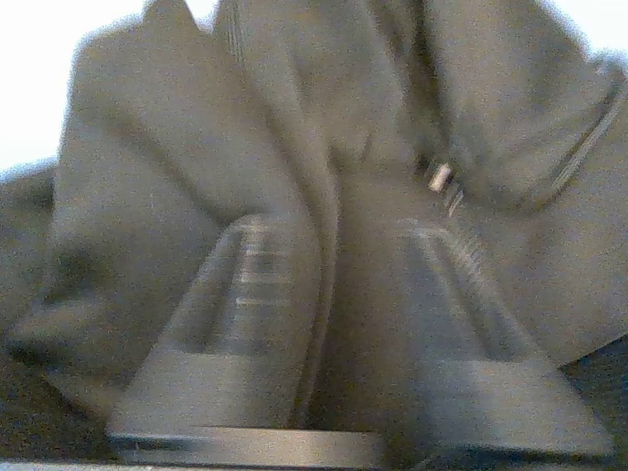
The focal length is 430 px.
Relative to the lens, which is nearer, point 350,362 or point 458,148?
point 350,362

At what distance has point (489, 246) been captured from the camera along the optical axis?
209mm

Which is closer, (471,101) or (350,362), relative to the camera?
(350,362)

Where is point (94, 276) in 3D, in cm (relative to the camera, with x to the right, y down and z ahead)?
(-8.4, 1.6, 15.8)

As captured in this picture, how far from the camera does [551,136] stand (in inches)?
9.09

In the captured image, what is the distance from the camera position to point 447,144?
0.23 metres

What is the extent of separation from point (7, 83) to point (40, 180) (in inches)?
3.30

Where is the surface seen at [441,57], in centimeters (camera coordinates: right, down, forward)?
(6.9, -9.8, 23.7)

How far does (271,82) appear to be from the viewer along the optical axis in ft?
0.65

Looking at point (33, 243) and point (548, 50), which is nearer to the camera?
point (33, 243)

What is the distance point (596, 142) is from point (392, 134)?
0.367 ft

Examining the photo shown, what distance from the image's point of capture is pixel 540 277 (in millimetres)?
203

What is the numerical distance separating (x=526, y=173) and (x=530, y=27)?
107 mm

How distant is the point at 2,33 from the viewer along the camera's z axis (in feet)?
0.81

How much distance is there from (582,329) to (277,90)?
0.17 meters

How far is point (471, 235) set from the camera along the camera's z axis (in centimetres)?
21.1

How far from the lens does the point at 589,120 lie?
0.769 feet

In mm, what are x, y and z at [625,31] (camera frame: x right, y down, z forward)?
(200, -132, 282)

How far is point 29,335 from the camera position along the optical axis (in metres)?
0.16

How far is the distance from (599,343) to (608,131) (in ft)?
0.39

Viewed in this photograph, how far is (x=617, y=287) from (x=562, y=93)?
11.0 cm
